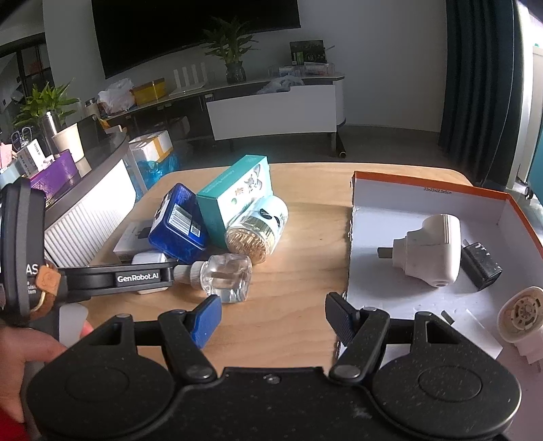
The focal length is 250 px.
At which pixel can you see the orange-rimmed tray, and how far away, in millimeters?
[438,188], 247 millimeters

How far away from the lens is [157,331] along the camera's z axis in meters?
0.082

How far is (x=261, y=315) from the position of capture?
8.08 inches

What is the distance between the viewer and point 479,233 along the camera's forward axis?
0.761ft

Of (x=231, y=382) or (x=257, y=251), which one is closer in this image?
(x=231, y=382)

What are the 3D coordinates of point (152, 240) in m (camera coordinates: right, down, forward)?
(-0.119, 0.002, 0.230)

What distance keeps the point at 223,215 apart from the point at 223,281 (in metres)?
0.064

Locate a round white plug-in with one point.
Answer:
(519, 314)

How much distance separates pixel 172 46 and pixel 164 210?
4.854 ft

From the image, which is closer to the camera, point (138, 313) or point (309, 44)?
point (138, 313)

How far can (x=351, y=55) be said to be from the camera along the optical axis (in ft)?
3.560

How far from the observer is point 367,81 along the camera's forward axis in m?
1.181

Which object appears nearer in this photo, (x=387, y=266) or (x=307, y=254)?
(x=387, y=266)

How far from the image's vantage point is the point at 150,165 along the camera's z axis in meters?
1.075

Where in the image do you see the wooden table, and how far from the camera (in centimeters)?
(305, 244), 26.4 centimeters

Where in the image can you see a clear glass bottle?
[226,276]

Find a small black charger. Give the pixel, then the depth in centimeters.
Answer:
(480, 268), 17.6 centimeters

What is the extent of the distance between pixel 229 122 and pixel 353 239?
3.310ft

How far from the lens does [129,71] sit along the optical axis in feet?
4.015

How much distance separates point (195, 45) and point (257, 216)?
4.760 feet

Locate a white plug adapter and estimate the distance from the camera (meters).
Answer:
(429,250), 0.178 meters

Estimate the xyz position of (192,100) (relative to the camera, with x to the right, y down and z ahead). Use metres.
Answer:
(-0.495, -0.841, 1.325)

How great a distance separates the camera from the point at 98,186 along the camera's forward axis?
500 millimetres
